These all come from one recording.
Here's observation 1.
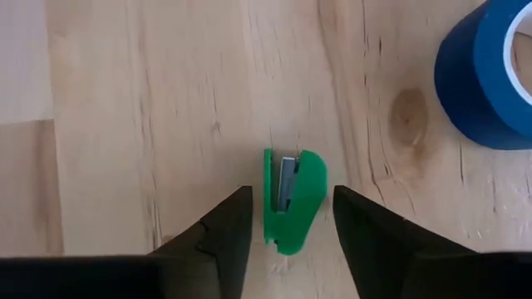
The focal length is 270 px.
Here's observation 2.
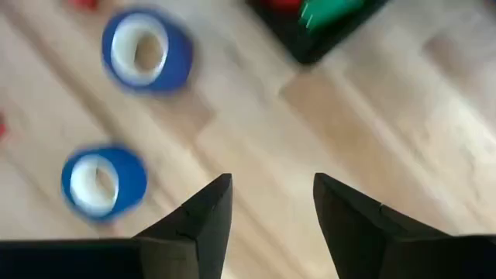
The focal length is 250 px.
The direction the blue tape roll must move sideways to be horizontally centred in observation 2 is right.
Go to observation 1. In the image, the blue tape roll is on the right.
